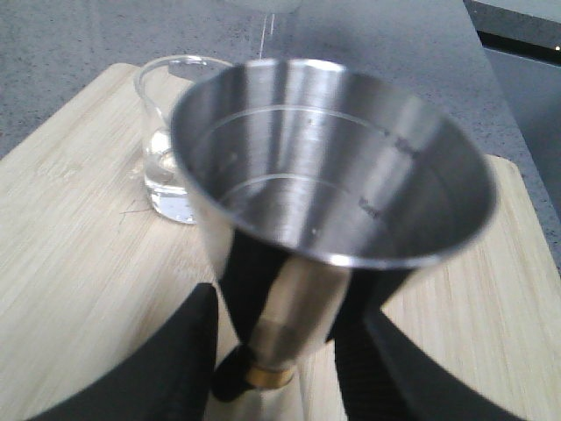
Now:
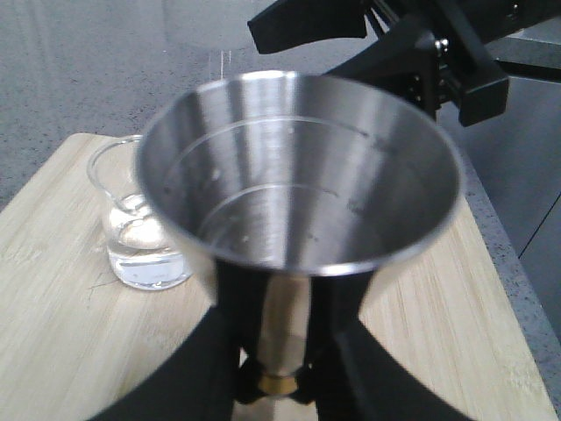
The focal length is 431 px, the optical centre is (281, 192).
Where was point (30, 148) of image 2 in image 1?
[70, 74]
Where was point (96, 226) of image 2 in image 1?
[134, 153]
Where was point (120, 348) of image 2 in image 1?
[149, 275]
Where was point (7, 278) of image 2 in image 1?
[39, 192]
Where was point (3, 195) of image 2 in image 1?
[41, 114]
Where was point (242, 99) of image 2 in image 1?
moved
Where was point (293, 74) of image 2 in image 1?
moved
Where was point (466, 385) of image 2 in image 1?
[512, 364]
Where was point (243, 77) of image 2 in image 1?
moved
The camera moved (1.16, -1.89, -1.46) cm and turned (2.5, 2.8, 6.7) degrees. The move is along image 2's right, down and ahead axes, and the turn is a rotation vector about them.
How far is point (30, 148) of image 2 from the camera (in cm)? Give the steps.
Match in image 1: (70, 74)
Lens distortion: small
Without the rotation = (70, 74) rotated by (-2.5, -2.8, -6.7) degrees = (34, 118)
Shift in y = 118 - 148 = -30 px
Pixels from centre = 118 - 192 = -74 px
Depth = (focal length * move down - pixels from centre * move ahead) / shift = (431 * (-1.89) - (-74) * (-1.46)) / (-30) = (-814.59 - 108.04) / (-30) = -922.63 / (-30) = 30.8 cm
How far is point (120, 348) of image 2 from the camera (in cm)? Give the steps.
Match in image 1: (149, 275)
Lens distortion: small
Without the rotation = (149, 275) rotated by (-2.5, -2.8, -6.7) degrees = (136, 313)
Shift in y = 313 - 348 = -35 px
Pixels from centre = 313 - 192 = 121 px
Depth = (focal length * move down - pixels from centre * move ahead) / shift = (431 * (-1.89) - 121 * (-1.46)) / (-35) = (-814.59 - (-176.66)) / (-35) = -637.93 / (-35) = 18.2 cm
